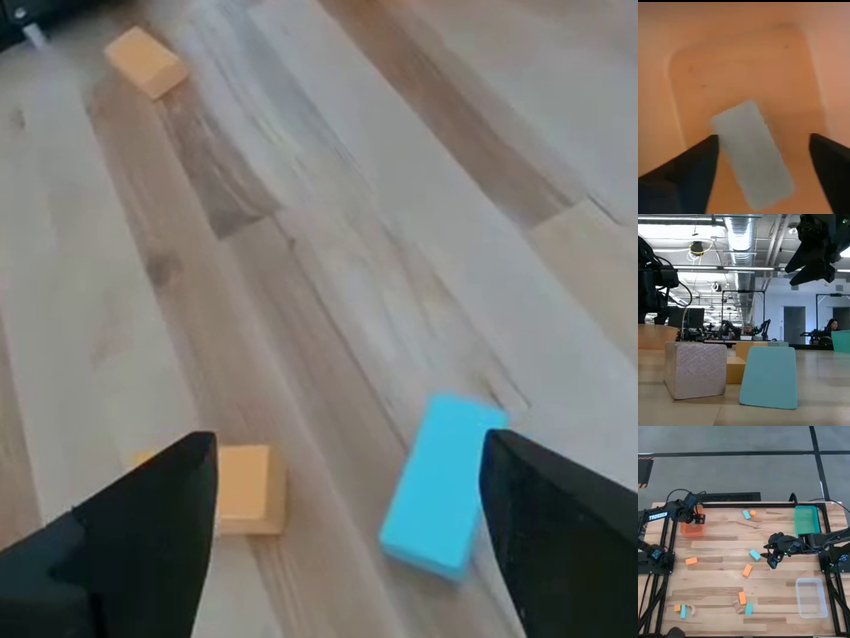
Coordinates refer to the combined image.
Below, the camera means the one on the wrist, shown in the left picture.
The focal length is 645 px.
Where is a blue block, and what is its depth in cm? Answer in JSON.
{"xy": [438, 488], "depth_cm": 23.1}
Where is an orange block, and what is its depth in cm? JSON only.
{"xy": [243, 488], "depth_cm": 25.0}
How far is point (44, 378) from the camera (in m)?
0.339
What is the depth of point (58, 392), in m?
0.332
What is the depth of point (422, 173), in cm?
34.1
